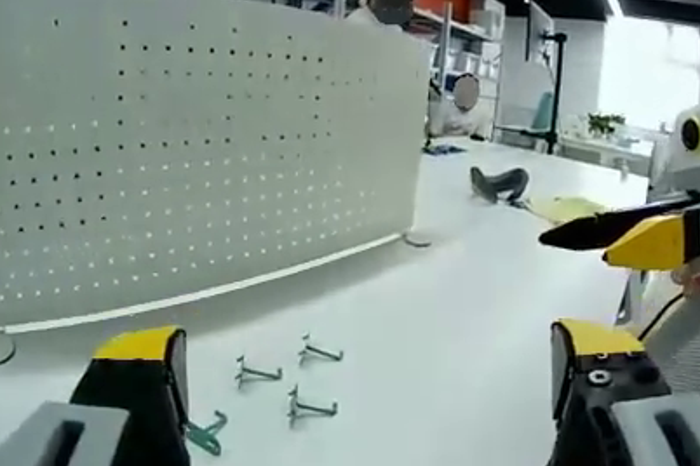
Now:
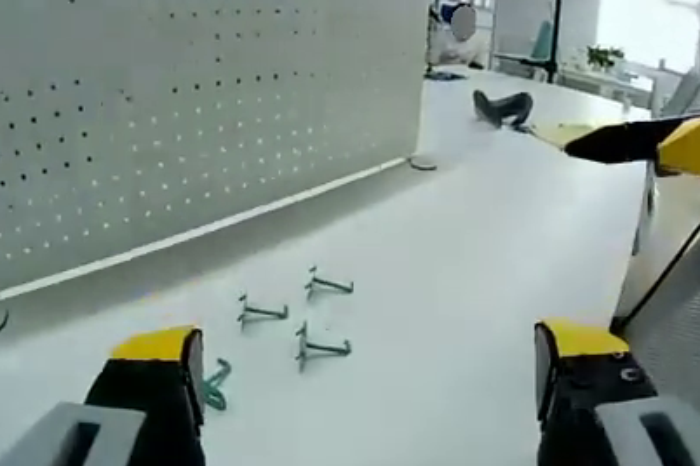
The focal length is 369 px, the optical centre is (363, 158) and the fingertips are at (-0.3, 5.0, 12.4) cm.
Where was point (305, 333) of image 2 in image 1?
[296, 394]
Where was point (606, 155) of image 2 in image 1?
[581, 243]
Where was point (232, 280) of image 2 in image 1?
[230, 341]
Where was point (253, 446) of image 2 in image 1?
out of view
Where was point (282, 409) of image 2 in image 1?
[274, 461]
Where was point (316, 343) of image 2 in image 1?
[306, 404]
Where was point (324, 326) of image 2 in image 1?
[314, 389]
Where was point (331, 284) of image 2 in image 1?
[322, 352]
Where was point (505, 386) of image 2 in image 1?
[483, 448]
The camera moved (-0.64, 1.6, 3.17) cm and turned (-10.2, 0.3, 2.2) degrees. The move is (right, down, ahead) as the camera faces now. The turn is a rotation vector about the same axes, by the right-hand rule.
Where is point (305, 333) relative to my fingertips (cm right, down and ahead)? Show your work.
In image 1: (296, 394)
Lens distortion: too large to triangulate
Depth ≈ 26.7 cm
Right of the camera ≈ -4.5 cm
Down from the camera ≈ 13.9 cm
Offset = (right, down, depth) − fingertips = (-4.5, 13.9, 26.7) − (-0.3, 5.0, 12.4) = (-4.2, 8.9, 14.3) cm
Is that point where the fingertips would close? no
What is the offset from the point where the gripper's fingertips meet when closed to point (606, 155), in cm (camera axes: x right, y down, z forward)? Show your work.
In image 1: (581, 243)
Lens distortion: too large to triangulate
Depth ≈ 21.8 cm
Right of the camera ≈ 17.1 cm
Down from the camera ≈ -0.2 cm
Offset = (right, down, depth) − fingertips = (17.1, -0.2, 21.8) − (-0.3, 5.0, 12.4) = (17.4, -5.2, 9.4) cm
Is that point where the fingertips would close? no
